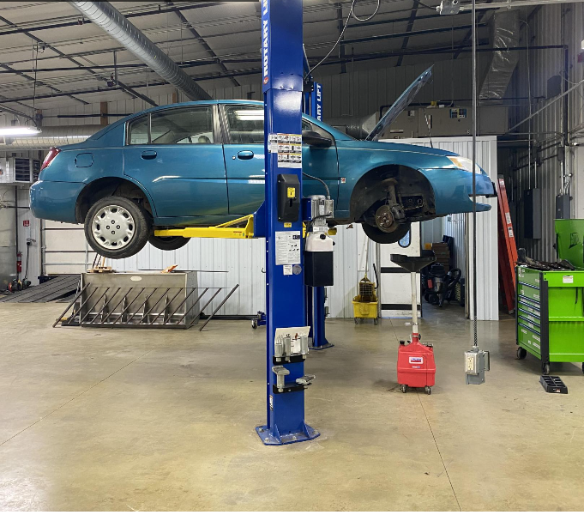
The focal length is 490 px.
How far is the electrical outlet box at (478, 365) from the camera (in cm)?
297.1
